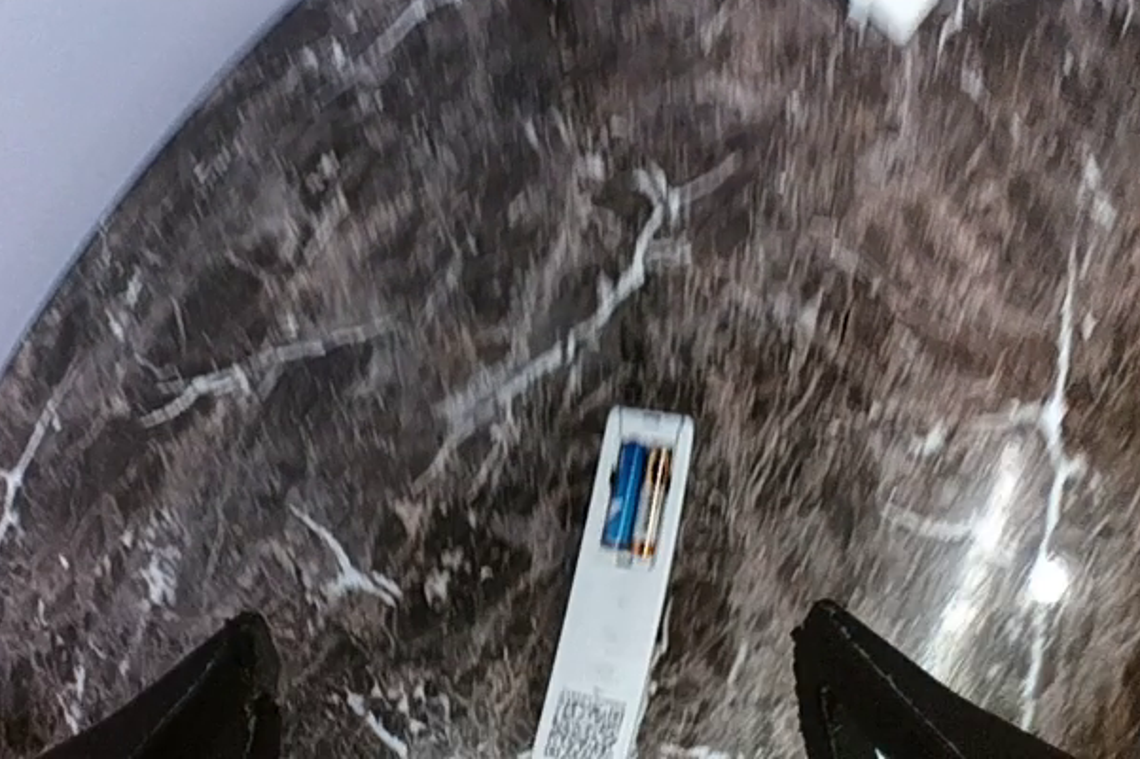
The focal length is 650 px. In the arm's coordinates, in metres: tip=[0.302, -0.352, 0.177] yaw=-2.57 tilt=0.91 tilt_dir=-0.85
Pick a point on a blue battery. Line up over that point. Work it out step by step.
Blue battery: pixel (629, 474)
Where the gripper would land: (613, 629)
Gap right in the picture ≈ 0.009 m
Gap up in the picture ≈ 0.061 m
Picture right, in the arm's axes = (cos(yaw), sin(yaw)) = (cos(-2.57), sin(-2.57)) = (-0.841, -0.541)
Picture up, in the arm's axes = (-sin(yaw), cos(yaw)) = (0.541, -0.841)
Move = gap right × picture right + gap up × picture up = 0.009 × (-0.841, -0.541) + 0.061 × (0.541, -0.841) = (0.025, -0.056) m
Goal = tip + move = (0.302, -0.352) + (0.025, -0.056) = (0.327, -0.408) m
Distance to move = √(0.025² + (-0.056)²) = 0.061 m
Lined up before moving (within 0.02 m)? 0.061 ≥ 0.02, so no
